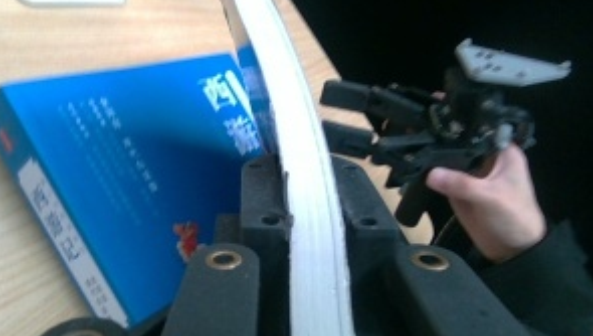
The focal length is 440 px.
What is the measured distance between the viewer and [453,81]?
1.153 ft

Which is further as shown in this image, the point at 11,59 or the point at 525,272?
the point at 525,272

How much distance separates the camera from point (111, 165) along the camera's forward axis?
20.3 cm

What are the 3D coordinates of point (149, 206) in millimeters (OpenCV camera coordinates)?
(-73, 19, 210)

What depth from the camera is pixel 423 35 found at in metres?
1.090

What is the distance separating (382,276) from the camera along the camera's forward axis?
0.260 feet

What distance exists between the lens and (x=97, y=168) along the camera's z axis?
19.7cm

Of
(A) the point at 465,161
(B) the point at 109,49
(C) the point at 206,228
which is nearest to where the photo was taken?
(C) the point at 206,228

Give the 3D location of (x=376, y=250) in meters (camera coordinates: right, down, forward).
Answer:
(0.014, 0.015, 0.079)

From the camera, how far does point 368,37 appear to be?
1152 mm

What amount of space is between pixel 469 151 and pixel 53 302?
11.44 inches

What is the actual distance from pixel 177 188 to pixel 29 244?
3.06 inches

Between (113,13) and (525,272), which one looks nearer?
(113,13)

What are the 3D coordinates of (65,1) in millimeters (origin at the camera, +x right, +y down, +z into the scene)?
(-158, -114, 283)

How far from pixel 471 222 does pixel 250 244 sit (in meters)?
0.333

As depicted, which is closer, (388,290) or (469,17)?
(388,290)

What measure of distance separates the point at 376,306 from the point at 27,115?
0.573 feet

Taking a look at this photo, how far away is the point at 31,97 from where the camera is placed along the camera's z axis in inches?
7.36

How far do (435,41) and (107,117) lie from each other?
3.293 feet

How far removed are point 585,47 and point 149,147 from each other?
3.324 ft

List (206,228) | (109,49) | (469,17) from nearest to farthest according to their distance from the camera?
1. (206,228)
2. (109,49)
3. (469,17)

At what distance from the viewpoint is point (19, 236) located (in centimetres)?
20.0

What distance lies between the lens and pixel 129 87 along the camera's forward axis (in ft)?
0.768
